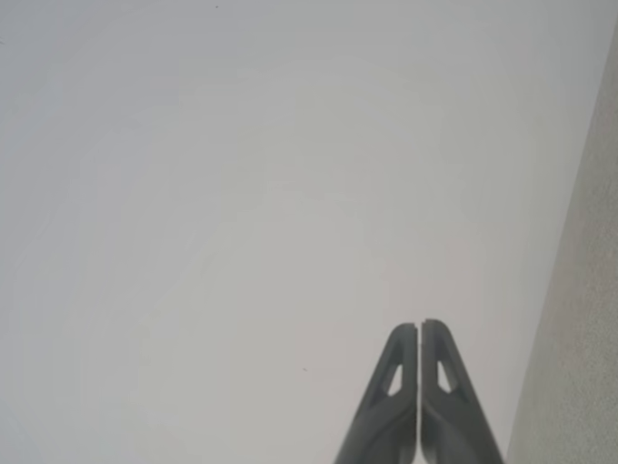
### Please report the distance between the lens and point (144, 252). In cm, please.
70.5cm

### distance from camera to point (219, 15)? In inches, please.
21.7in

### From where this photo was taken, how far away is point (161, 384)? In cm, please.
81.2cm

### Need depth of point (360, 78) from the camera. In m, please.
0.544m

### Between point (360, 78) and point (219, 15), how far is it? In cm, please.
17.0cm

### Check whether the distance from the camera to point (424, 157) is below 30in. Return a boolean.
true

